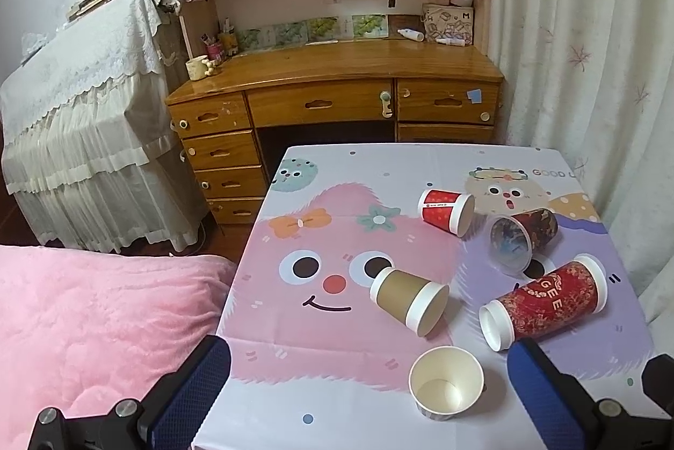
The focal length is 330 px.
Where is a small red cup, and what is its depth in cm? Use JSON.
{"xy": [446, 211], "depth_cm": 51.4}
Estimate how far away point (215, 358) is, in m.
0.10
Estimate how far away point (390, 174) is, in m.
0.68
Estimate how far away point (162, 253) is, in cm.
137.9
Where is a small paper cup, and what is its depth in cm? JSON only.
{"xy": [446, 390], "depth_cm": 37.1}
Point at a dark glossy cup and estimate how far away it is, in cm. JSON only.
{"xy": [524, 234], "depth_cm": 42.7}
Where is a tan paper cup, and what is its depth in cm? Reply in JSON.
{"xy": [411, 299], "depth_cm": 39.6}
